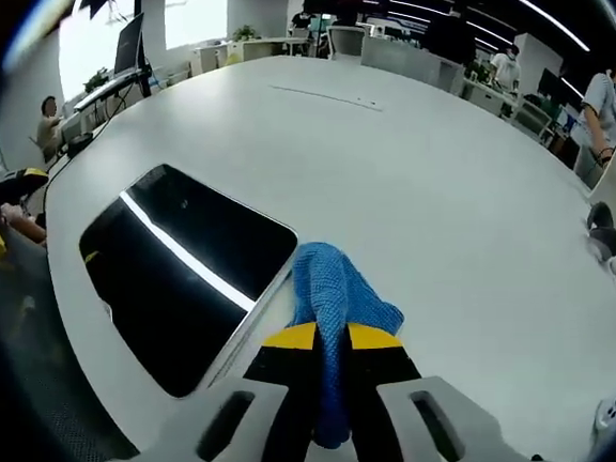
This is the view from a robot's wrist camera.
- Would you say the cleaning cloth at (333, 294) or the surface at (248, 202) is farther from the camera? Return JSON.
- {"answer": "surface at (248, 202)"}
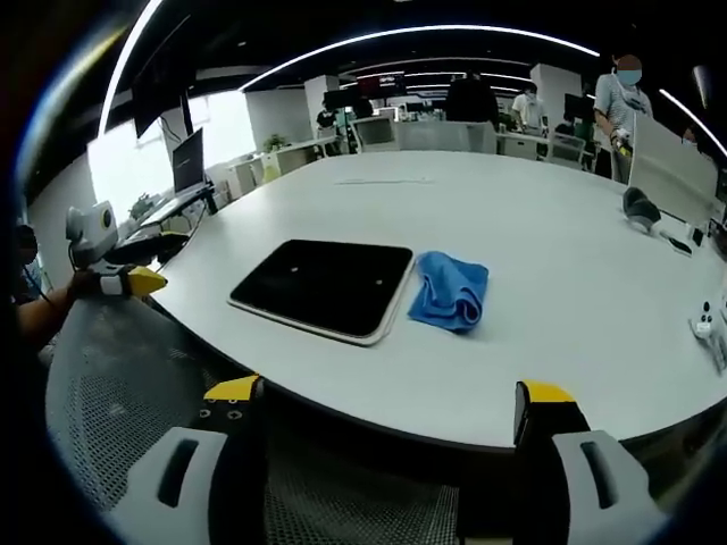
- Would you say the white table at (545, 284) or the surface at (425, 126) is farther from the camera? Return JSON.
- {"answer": "surface at (425, 126)"}
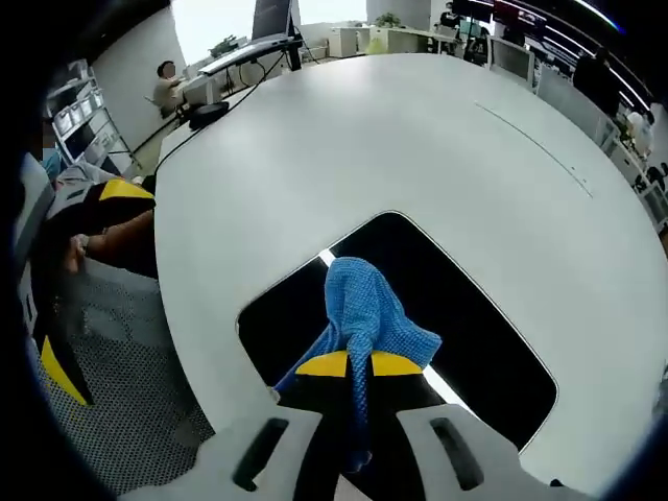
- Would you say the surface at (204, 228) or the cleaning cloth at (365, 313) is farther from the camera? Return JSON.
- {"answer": "surface at (204, 228)"}
